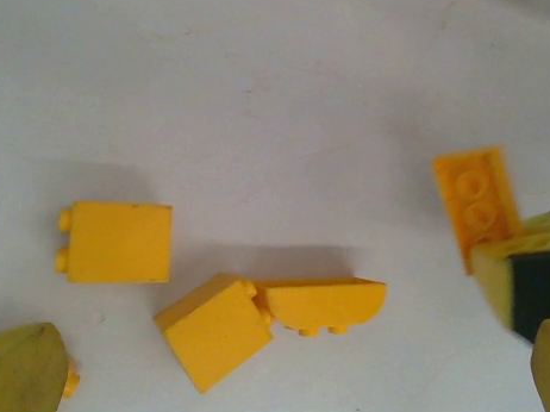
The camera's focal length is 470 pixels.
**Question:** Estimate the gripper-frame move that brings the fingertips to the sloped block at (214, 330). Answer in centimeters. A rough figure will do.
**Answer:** You'd move 3 centimeters left, 7 centimeters down and 8 centimeters forward.

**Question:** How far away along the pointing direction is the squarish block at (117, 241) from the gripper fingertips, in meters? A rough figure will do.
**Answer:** Looks like 0.08 meters.

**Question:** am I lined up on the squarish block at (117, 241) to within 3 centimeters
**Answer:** Nope.

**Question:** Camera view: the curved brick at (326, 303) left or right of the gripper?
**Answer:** It's right for the curved brick at (326, 303).

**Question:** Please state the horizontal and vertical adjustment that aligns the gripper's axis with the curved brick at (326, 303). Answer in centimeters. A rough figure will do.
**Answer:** To line the gripper up with the curved brick at (326, 303) in its own frame, it should move 1 centimeter right and 8 centimeters down.

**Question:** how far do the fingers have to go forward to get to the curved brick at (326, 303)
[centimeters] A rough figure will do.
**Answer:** I'd say 10 centimeters.

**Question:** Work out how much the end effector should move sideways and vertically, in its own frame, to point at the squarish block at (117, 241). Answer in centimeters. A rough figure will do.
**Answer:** It's 7 centimeters left and 3 centimeters down.

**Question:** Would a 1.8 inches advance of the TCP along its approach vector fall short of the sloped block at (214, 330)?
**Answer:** Yep.

